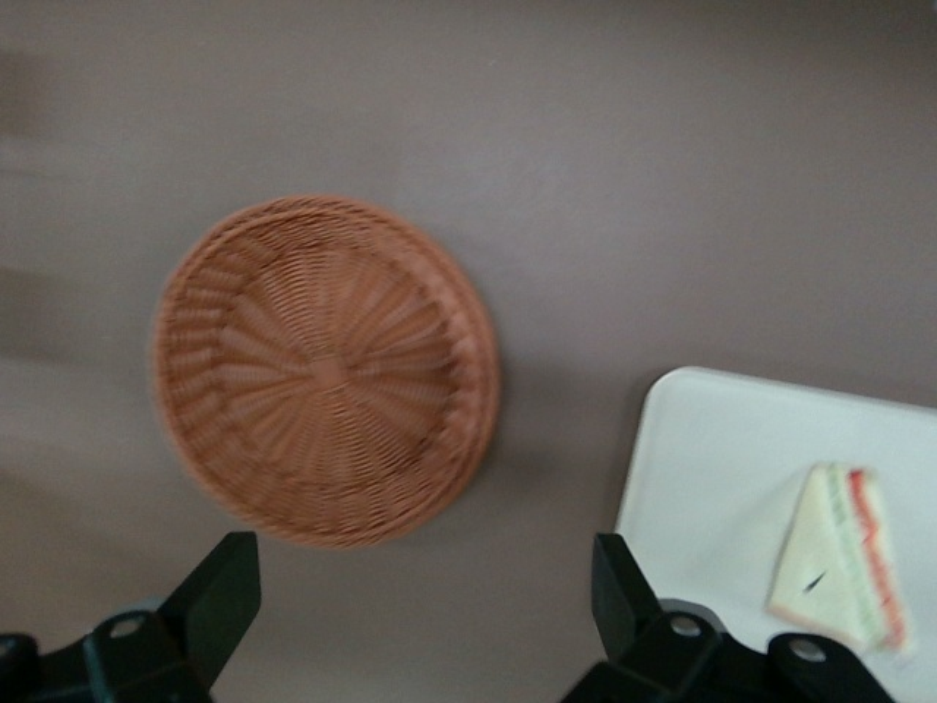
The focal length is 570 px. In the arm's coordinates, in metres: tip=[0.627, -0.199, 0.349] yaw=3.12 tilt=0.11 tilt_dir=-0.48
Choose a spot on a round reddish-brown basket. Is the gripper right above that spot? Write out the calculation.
Round reddish-brown basket: at (327, 355)
Going straight down, the gripper lands at: (492, 383)
Error right in the image ≈ -0.148 m
Error up in the image ≈ 0.017 m
Image right, in the arm's axes = (cos(yaw), sin(yaw)) = (cos(3.12), sin(3.12)) = (-1.000, 0.022)
Image up, in the arm's axes = (-sin(yaw), cos(yaw)) = (-0.022, -1.000)
Move = error right × image right + error up × image up = -0.148 × (-1.000, 0.022) + 0.017 × (-0.022, -1.000) = (0.148, -0.020) m
Target = tip + move = (0.627, -0.199) + (0.148, -0.020) = (0.775, -0.219) m
Distance to move = √(0.148² + (-0.020)²) = 0.149 m
Lined up (within 0.02 m)? 0.149 ≥ 0.02, so no
